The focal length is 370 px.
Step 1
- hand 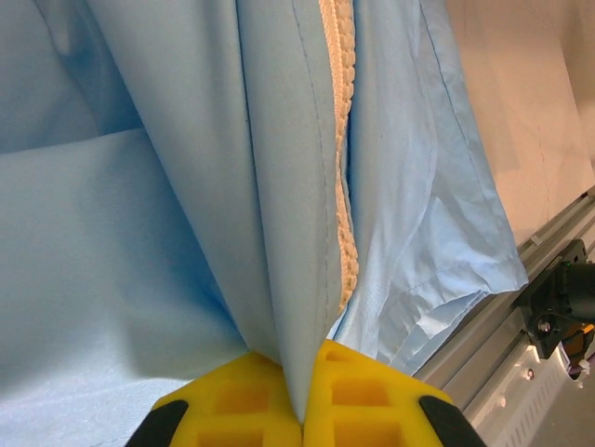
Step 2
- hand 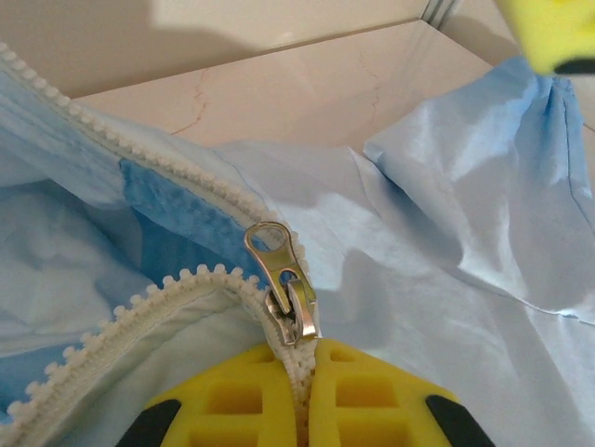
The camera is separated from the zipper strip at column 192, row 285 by 0.07 metres.
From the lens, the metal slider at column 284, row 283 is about 0.08 metres away.
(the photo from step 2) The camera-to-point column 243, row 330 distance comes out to 0.08 metres.
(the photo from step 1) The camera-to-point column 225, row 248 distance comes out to 0.08 metres.
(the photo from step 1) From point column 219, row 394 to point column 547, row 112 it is 0.58 metres.
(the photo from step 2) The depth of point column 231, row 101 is 0.32 metres.
